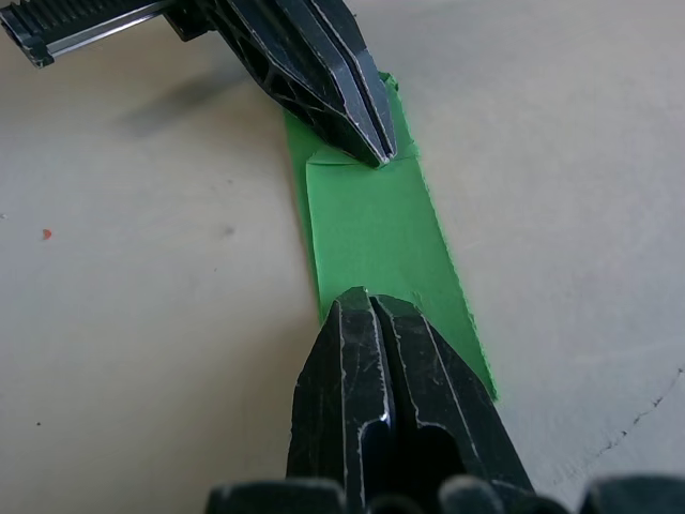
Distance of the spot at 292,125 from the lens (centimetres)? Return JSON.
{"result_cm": 13.5}
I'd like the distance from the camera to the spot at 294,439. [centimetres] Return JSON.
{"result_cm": 6.0}
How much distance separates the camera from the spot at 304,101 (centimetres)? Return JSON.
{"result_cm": 12.1}
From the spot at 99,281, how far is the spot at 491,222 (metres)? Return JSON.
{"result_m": 0.108}
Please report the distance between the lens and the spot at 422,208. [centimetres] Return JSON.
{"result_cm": 11.8}
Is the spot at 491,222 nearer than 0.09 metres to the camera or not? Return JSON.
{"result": false}
